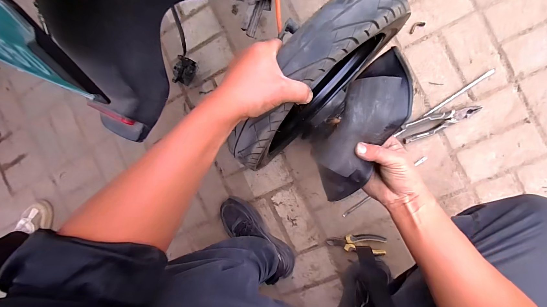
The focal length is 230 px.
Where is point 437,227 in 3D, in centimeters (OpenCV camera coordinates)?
(20.7, 9.3, 28.9)

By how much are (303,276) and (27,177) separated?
97.0 centimetres

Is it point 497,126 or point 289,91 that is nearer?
point 289,91

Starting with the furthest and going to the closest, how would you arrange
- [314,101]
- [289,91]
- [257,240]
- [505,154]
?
1. [505,154]
2. [257,240]
3. [314,101]
4. [289,91]

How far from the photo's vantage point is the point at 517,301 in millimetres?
244

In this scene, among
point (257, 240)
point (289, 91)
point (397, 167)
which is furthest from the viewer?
point (257, 240)

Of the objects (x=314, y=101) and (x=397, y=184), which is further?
(x=314, y=101)

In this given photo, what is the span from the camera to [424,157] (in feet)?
1.981

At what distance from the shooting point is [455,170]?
23.55 inches

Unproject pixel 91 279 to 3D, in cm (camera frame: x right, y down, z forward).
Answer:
(-12.8, 8.9, 16.2)

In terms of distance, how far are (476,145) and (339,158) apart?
52.0 centimetres

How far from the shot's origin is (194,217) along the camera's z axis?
2.383 ft

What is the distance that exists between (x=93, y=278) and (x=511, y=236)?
519mm

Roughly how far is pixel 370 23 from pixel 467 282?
317 millimetres

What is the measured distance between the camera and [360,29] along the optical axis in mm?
270

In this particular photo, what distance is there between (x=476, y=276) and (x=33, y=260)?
414 millimetres

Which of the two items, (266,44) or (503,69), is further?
(503,69)

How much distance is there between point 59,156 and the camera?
30.86 inches

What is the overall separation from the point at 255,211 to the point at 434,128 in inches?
20.94

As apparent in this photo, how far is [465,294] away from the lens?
0.256 m

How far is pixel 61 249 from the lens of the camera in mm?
164

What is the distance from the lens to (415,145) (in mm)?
610

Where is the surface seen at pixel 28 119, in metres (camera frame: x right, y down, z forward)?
(-0.826, -0.116, 0.776)
